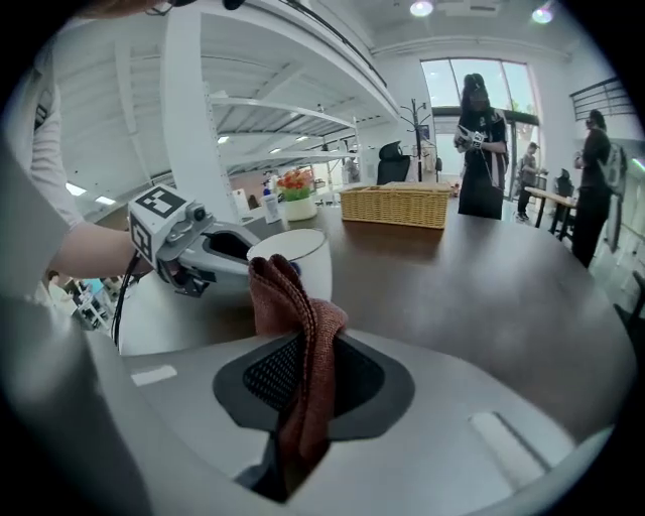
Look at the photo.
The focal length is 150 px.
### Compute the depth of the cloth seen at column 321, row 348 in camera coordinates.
0.091 meters

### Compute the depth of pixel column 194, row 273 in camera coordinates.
0.158 meters

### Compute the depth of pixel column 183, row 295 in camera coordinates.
0.249 meters

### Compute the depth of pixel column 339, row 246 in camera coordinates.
0.333 meters

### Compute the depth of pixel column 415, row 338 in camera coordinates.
0.125 meters

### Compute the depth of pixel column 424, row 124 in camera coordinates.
3.074 meters

